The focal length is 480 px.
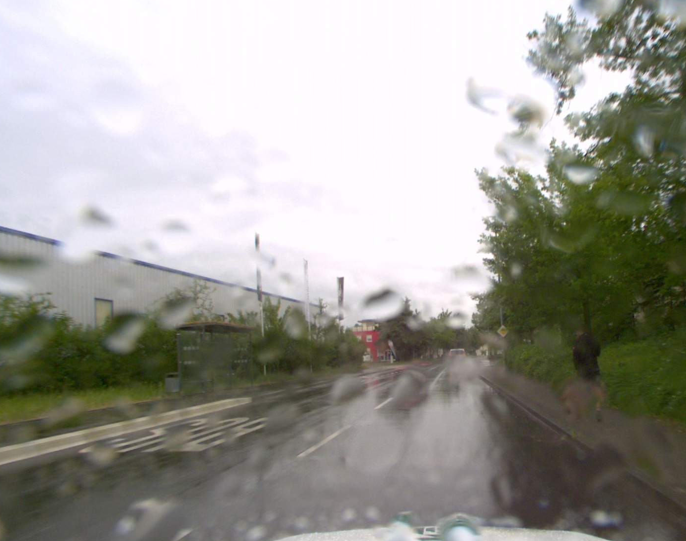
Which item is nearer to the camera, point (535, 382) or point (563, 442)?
point (563, 442)

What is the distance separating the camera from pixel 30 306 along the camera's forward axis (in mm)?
17080

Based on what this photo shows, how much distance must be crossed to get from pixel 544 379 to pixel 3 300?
17.8 m

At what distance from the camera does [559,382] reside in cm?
1496

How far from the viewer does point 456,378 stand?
166ft

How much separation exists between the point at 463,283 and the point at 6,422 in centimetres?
2621

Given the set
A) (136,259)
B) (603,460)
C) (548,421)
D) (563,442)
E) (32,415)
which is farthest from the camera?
(136,259)

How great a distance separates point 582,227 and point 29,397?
14.7 metres

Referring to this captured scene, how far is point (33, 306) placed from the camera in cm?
1632

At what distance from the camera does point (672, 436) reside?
19.8ft

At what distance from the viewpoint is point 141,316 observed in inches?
864

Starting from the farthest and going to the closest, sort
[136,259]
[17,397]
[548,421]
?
[136,259], [17,397], [548,421]

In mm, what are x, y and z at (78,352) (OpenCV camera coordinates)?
(-8151, 2729, 16797)

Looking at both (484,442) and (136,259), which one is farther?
(136,259)

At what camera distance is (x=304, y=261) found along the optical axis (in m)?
32.7

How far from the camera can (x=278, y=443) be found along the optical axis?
26.4 ft

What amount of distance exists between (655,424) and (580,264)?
366 inches

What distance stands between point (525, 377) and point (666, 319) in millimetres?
8119

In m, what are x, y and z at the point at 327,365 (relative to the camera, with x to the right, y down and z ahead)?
(-0.96, 7.60, 38.37)

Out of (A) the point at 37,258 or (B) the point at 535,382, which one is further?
(A) the point at 37,258

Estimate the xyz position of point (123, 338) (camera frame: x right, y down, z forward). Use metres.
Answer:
(-7.51, 2.50, 18.45)

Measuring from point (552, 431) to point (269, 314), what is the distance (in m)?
22.4

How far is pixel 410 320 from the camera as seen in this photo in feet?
220
